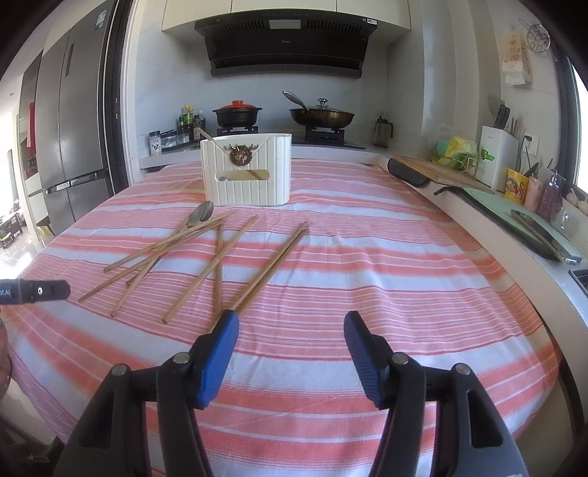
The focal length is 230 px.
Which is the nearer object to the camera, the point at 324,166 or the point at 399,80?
the point at 324,166

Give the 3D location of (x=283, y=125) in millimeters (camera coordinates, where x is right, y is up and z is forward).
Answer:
(-40, 785, 1224)

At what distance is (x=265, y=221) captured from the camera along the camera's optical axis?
1.127 feet

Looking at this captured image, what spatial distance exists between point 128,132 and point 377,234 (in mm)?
1000

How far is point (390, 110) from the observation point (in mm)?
1038

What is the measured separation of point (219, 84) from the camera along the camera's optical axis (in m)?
1.061

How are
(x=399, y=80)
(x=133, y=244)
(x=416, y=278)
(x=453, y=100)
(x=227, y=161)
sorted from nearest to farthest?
(x=416, y=278), (x=133, y=244), (x=227, y=161), (x=453, y=100), (x=399, y=80)

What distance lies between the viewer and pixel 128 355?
0.133 meters

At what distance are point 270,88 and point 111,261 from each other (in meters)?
1.325

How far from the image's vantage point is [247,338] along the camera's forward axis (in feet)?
0.541

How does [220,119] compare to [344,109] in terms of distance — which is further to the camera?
[344,109]

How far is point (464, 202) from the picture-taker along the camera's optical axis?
321 mm

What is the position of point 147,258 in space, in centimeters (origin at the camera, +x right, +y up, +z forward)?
(-17.0, -0.6, 23.2)

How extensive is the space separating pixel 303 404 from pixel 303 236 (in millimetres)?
222

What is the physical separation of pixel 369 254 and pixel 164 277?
0.801ft

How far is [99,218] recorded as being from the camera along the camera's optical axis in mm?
366

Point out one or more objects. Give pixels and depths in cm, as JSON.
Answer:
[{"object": "striped table", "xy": [368, 264], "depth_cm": 25.3}, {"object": "loose chopsticks", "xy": [212, 265], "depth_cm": 23.2}, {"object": "cream holder", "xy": [246, 176], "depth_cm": 36.9}]

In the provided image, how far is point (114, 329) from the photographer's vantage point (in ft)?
0.499
